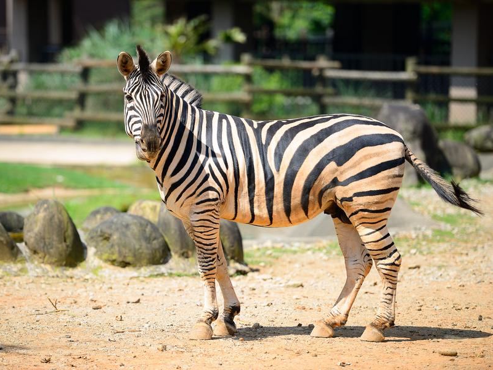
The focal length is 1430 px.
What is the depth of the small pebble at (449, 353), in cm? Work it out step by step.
Edge pixels: (438, 353), (457, 353)
Real span ≈ 13.5 cm
Apparent span = 457 − 438 = 19 px
Distance = focal length × real span ÷ apparent span = 1430 × 13.5 ÷ 19 = 1016.1 cm
